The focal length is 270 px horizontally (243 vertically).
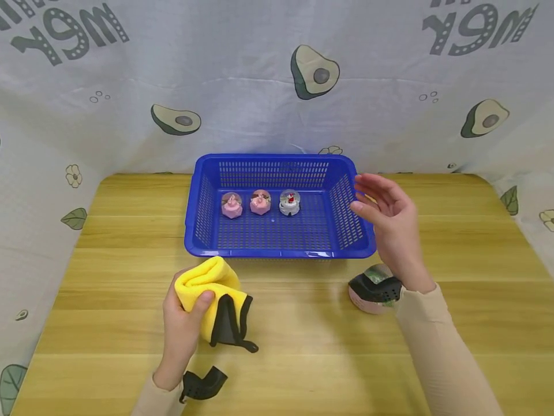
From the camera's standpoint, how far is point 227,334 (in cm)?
36.9

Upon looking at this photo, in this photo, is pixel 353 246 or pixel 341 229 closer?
pixel 353 246

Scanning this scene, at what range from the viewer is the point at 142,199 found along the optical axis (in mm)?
625

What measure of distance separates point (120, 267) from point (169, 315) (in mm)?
269

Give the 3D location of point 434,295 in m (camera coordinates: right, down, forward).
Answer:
(0.187, 0.116, 0.346)

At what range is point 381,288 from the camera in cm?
36.1

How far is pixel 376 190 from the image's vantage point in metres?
0.40

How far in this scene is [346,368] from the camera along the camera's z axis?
0.48 m

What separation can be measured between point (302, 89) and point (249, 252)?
1.196ft

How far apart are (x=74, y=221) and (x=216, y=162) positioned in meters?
0.34

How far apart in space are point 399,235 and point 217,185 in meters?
0.42

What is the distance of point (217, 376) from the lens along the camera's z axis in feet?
1.18

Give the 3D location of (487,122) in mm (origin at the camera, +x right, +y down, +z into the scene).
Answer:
(418, -189, 589)

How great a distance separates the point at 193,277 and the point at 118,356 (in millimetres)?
255

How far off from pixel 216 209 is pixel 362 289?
37.2 cm

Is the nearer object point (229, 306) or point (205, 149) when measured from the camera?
point (229, 306)

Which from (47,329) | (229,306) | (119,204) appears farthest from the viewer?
(119,204)

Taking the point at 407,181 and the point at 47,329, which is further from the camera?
the point at 407,181

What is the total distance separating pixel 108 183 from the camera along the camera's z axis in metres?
0.64

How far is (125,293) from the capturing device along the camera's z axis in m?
0.50

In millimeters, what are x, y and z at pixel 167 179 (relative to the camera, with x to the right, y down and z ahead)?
(-284, -82, 673)

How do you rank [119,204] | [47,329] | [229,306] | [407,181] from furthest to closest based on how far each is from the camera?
[407,181] > [119,204] > [47,329] > [229,306]

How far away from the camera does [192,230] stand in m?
0.48
